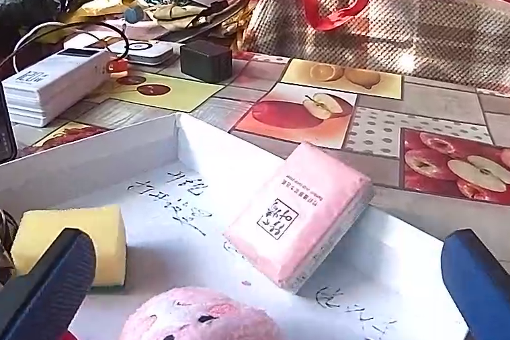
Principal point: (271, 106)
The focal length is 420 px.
1. The camera defines the axes x right, y down, z forward. What's the position of the pink tissue pack relative to it in cm?
(2.3, 4.6, 21.1)
